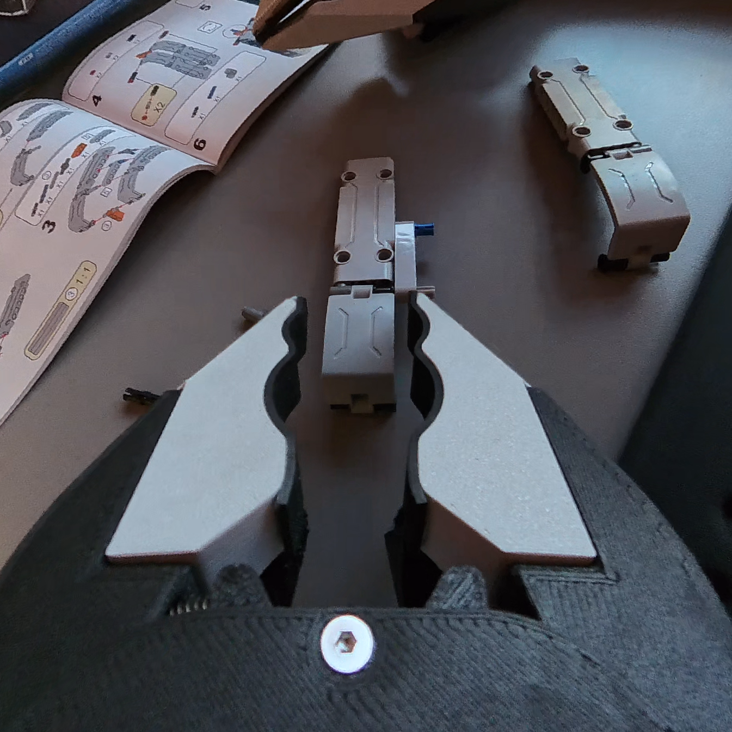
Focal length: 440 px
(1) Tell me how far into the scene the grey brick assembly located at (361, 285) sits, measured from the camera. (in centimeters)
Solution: 16.3 cm
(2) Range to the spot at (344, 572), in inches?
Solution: 5.7 in
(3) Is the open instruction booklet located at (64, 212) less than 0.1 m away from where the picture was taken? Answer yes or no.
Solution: no
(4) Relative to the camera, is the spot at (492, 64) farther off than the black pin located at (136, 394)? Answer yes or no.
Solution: yes
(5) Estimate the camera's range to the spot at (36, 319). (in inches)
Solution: 7.3 in
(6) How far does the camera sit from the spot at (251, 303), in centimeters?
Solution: 18.5 cm
